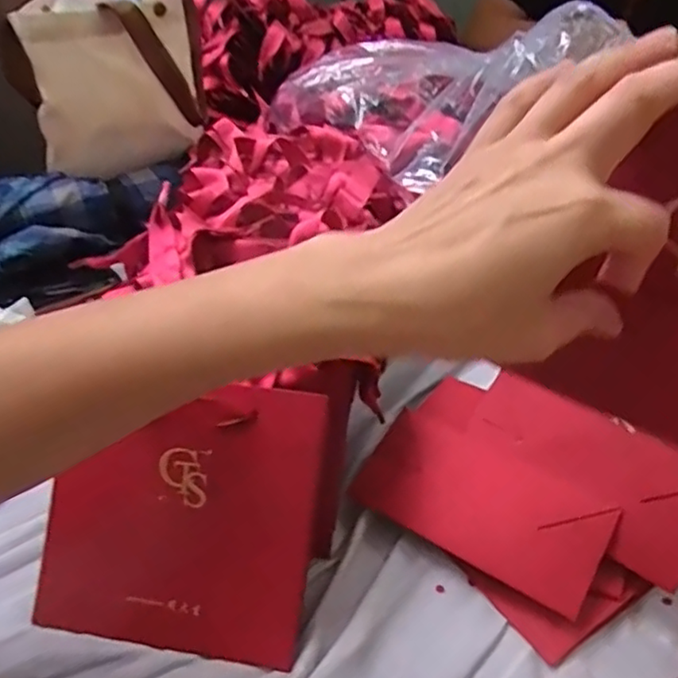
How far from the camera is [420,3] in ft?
3.154

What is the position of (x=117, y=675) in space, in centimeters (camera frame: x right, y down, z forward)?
(-10.9, 16.6, 30.0)

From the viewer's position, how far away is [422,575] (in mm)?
355

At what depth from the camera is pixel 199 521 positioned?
1.060 feet

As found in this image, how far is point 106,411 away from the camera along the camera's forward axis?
0.770 ft

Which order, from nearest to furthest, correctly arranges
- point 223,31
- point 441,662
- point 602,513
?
1. point 441,662
2. point 602,513
3. point 223,31

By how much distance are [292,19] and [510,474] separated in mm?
673

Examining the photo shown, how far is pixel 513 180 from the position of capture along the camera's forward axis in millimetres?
227

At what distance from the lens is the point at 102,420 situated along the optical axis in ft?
0.779

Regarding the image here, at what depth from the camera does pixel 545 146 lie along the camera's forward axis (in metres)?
0.230

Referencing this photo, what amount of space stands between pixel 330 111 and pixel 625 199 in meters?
0.434

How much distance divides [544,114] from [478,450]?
210 millimetres

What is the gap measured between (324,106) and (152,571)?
45.7cm

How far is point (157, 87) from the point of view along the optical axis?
596 millimetres

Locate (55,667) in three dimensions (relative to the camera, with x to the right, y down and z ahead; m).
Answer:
(-0.140, 0.162, 0.300)

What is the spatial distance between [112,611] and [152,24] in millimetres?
509

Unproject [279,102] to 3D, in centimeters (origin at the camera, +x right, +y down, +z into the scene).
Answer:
(-6.4, -24.8, 69.2)

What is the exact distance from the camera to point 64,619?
0.318 meters

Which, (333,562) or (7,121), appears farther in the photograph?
(7,121)

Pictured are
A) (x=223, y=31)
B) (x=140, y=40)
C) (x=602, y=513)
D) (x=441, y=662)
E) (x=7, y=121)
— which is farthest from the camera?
(x=223, y=31)

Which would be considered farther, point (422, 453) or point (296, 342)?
point (422, 453)

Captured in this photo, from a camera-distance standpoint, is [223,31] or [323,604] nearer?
[323,604]

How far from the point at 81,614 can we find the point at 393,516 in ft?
0.591
